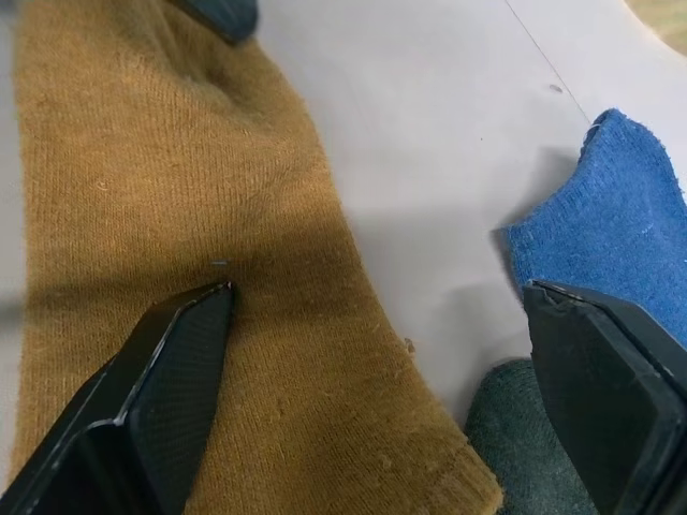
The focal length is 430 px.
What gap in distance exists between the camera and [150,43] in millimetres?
106

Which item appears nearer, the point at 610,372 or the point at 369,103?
the point at 610,372

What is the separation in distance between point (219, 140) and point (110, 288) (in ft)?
0.137

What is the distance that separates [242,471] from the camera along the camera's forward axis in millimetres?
84

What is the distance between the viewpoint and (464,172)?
0.172 m

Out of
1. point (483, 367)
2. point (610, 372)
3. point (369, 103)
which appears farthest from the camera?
point (369, 103)

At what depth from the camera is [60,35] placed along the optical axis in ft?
0.349

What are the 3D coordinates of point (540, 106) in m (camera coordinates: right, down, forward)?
(0.109, -0.081, 0.226)

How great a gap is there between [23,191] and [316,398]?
8.7cm

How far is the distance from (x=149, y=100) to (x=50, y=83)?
0.085ft

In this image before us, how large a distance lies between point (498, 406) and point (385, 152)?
0.094 meters

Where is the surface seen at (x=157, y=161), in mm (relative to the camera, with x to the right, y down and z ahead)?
(-42, -22, 98)

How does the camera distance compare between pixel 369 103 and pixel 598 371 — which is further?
pixel 369 103

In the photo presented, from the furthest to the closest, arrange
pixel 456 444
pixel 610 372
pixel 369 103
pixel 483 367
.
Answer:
pixel 369 103
pixel 483 367
pixel 456 444
pixel 610 372

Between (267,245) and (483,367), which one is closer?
(267,245)

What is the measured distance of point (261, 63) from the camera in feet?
0.439

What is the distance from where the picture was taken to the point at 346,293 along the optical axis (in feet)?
0.367

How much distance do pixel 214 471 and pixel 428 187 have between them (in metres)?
0.118

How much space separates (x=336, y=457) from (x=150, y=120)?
0.086m

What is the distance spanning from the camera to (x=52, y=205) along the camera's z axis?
3.65 inches

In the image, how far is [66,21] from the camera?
10.8cm

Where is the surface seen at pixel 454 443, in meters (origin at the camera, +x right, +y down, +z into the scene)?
(0.024, 0.039, 0.088)

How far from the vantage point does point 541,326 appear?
89 millimetres
